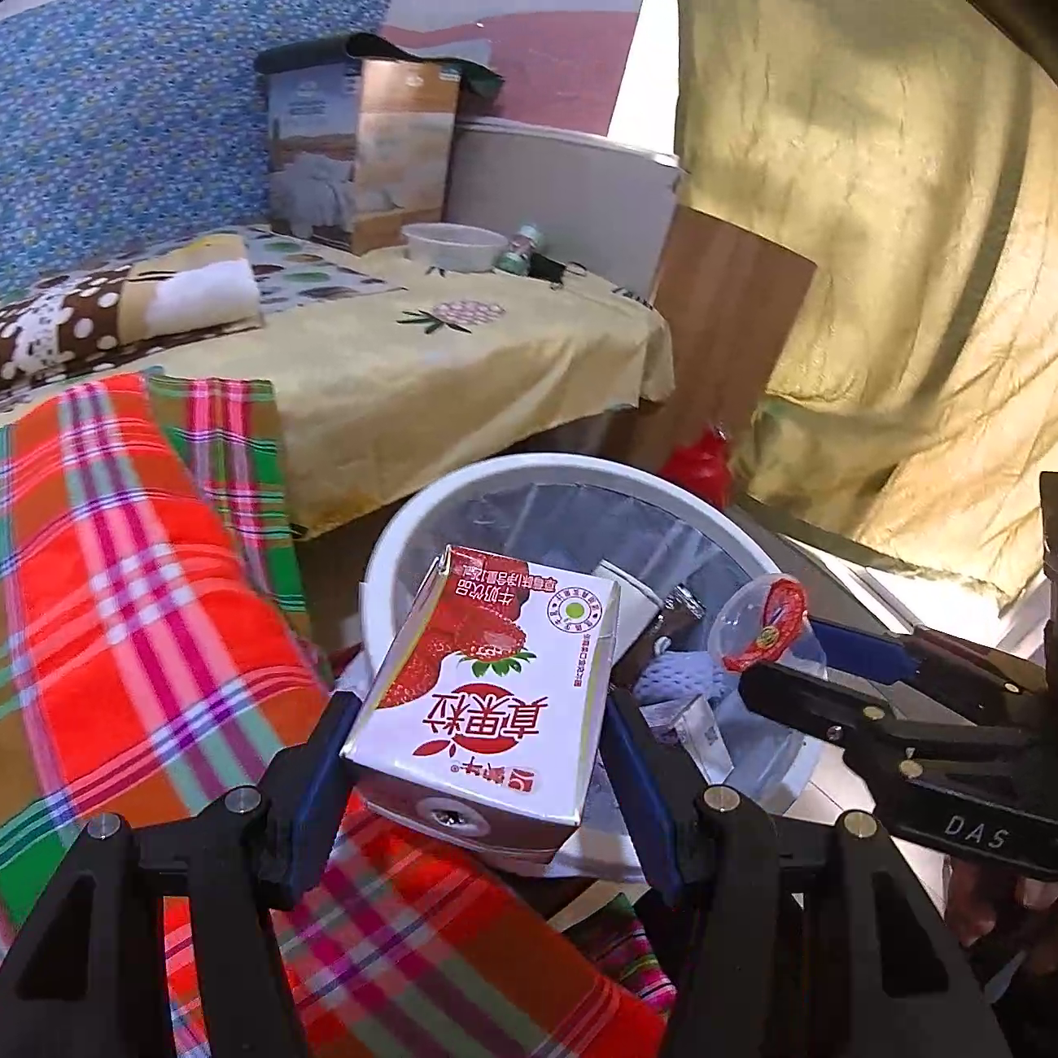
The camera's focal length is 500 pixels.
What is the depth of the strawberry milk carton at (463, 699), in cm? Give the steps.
Real span: about 5.1 cm
Opposite edges: (373, 679), (601, 731)
Apparent span = sqrt((601 - 373)^2 + (731 - 679)^2) = 234 px
Depth = focal length * real span / apparent span = 500 * 5.1 / 234 = 10.9 cm
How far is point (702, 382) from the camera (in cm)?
89.9
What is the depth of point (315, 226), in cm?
95.0
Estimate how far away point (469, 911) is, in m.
0.129
